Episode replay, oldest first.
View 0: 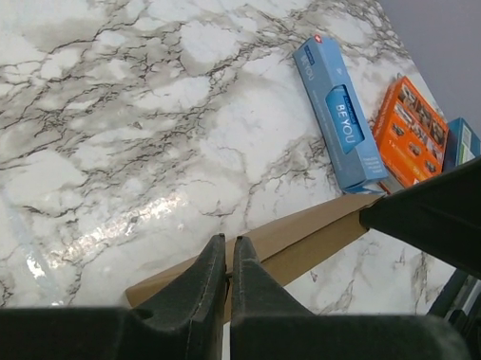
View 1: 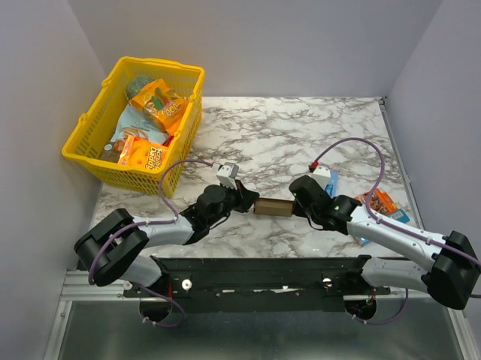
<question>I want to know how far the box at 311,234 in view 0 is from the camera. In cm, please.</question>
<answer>Roughly 19.4 cm.</answer>
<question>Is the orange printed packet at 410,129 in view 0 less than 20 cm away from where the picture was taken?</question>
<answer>No.</answer>
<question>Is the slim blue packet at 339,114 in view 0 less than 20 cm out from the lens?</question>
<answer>No.</answer>
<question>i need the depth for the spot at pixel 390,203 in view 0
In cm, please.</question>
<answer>Roughly 22.0 cm.</answer>
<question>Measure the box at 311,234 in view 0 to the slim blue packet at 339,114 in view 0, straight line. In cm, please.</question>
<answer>Roughly 21.3 cm.</answer>
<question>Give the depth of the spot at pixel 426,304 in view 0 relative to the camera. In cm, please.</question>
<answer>Roughly 37.7 cm.</answer>
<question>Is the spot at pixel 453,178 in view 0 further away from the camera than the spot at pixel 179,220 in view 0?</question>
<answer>No.</answer>
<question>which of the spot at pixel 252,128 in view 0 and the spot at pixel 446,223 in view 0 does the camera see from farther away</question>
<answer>The spot at pixel 252,128 in view 0.</answer>
